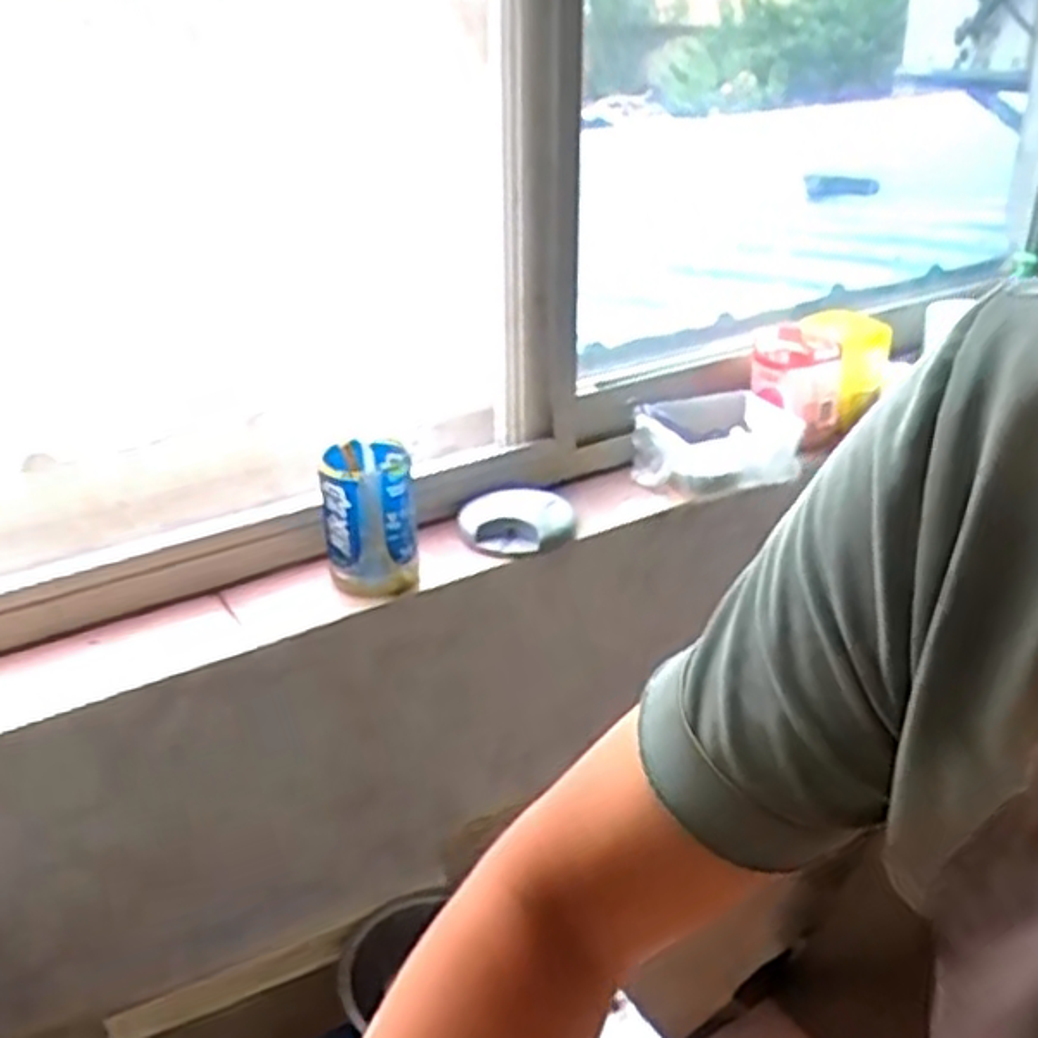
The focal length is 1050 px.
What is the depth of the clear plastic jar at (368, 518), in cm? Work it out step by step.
Edge pixels: (358, 438), (372, 598)
Real span ≈ 15.0 cm
Apparent span = √((372 − 358)² + (598 − 438)²) = 161 px
Distance = focal length × real span ÷ apparent span = 1050 × 15.0 ÷ 161 = 97.8 cm
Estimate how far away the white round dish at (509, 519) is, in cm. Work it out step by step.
Edge pixels: (459, 532), (574, 510)
Real span ≈ 12.1 cm
Apparent span = √((574 − 459)² + (532 − 510)²) = 117 px
Distance = focal length × real span ÷ apparent span = 1050 × 12.1 ÷ 117 = 108.6 cm
